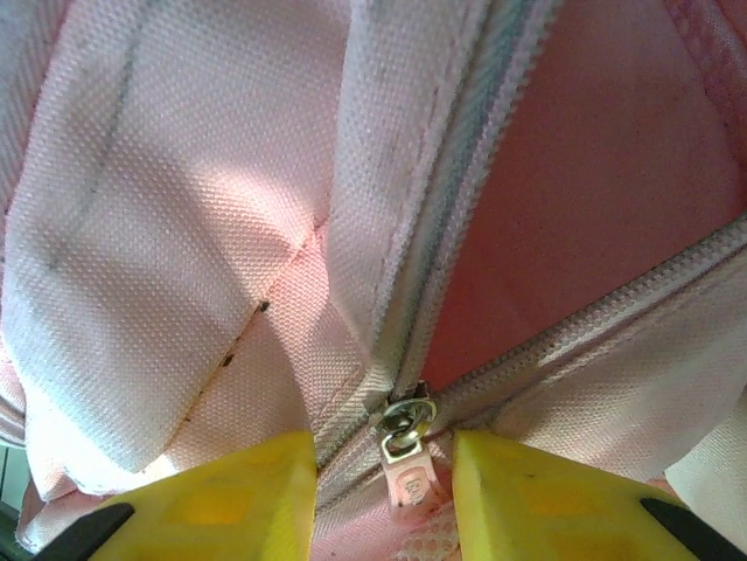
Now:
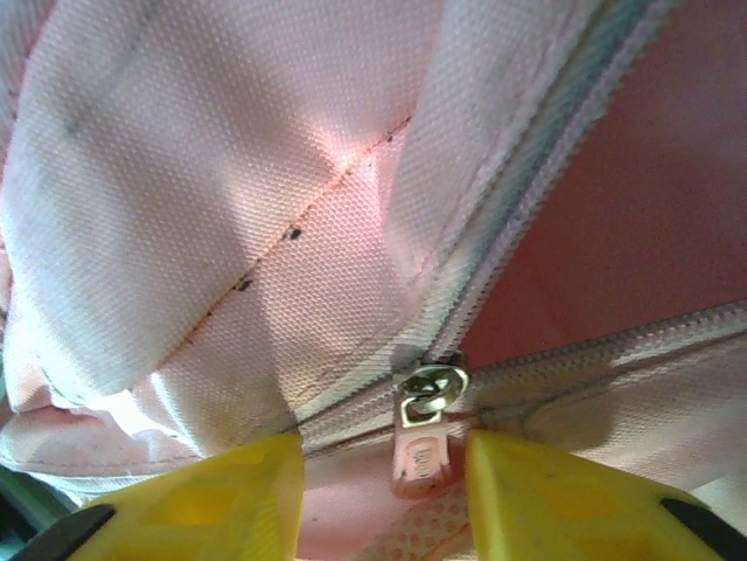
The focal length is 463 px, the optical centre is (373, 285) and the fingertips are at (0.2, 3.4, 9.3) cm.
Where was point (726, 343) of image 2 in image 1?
[652, 312]
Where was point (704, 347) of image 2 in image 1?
[635, 320]
